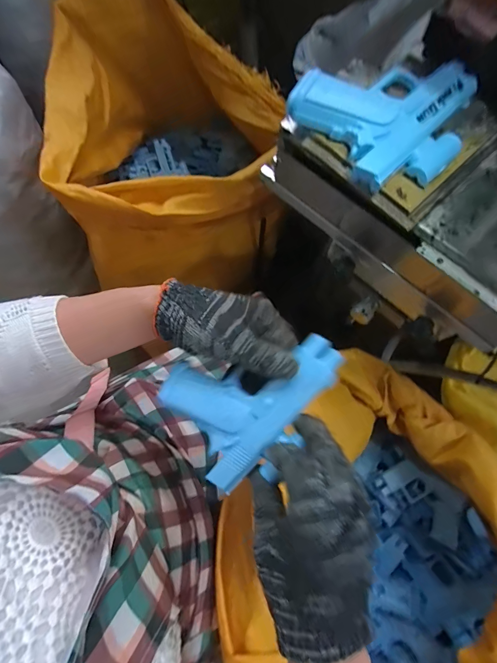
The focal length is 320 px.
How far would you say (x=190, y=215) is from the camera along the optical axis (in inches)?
18.47

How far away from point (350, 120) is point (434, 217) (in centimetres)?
10.0

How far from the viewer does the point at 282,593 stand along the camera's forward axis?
0.638 ft

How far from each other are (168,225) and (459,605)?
74.3 centimetres

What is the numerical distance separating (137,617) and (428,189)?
37.8 centimetres

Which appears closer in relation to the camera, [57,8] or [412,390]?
[412,390]

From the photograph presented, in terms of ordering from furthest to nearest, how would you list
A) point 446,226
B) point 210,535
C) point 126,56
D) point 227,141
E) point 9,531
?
point 227,141 → point 126,56 → point 210,535 → point 446,226 → point 9,531

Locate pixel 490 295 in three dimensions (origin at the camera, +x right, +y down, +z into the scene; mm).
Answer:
(188, -28, 246)

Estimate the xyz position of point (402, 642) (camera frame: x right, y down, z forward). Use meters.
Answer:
(0.229, 0.463, 0.473)

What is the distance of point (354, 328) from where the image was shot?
65.1 centimetres

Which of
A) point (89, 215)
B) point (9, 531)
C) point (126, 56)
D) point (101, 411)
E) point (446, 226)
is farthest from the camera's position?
point (126, 56)

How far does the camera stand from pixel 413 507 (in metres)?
0.565

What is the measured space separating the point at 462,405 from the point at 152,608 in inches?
19.88

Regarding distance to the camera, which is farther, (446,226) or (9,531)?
(446,226)

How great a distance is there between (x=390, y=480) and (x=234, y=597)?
32.9cm

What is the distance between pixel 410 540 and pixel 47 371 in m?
0.639

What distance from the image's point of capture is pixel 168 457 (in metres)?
0.394

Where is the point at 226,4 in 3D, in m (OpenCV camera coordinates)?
(-0.065, -0.953, 0.925)

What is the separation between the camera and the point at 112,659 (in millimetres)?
191

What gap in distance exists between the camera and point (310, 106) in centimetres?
24.6

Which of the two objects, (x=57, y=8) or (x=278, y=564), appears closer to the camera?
(x=278, y=564)

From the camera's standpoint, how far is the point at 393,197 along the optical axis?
0.245 m

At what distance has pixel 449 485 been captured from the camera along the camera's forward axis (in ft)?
1.734
